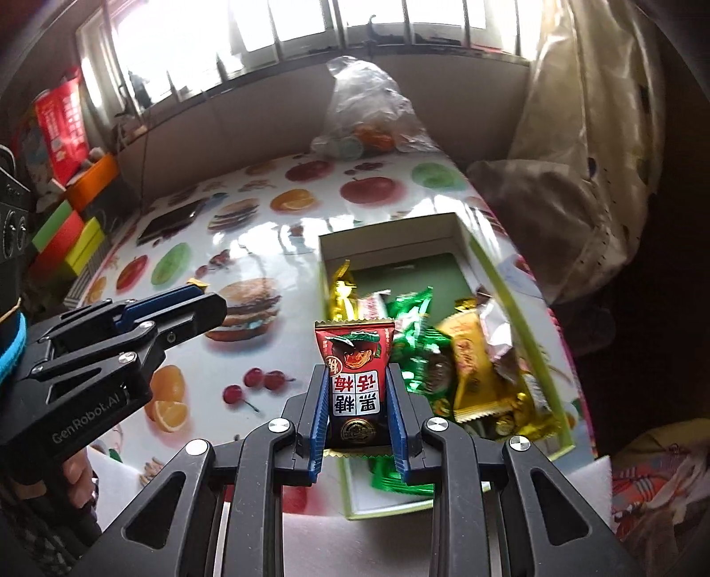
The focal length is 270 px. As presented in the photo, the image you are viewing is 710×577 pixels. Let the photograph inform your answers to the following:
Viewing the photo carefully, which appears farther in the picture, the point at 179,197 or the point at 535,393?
the point at 179,197

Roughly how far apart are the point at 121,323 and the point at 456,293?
25.6cm

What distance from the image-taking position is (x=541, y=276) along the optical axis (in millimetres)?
468

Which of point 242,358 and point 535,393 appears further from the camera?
point 242,358

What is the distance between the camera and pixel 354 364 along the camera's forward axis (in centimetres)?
11.7

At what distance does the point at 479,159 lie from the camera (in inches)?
21.99

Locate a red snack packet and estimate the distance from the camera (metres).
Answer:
(355, 369), 0.116 metres

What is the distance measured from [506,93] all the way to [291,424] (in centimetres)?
73.8

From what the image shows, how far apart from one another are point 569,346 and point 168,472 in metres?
0.735

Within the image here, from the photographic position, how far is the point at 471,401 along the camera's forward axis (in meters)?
0.155

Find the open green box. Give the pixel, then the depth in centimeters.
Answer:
(433, 274), 25.7 centimeters

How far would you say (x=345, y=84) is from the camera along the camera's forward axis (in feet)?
1.152

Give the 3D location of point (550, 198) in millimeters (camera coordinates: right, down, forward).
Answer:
(397, -209, 416)

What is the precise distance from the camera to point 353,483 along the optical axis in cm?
15.8

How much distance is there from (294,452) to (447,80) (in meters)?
0.680

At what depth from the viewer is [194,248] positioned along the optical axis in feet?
1.199

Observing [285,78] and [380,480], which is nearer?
[380,480]

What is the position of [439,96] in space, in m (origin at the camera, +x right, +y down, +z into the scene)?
(0.189, -0.456, 0.460)

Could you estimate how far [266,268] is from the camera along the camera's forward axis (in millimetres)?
305
